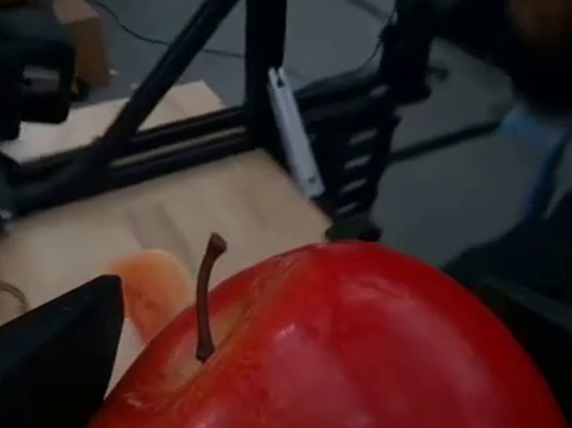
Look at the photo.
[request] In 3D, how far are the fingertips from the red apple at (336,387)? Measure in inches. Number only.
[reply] 1.8
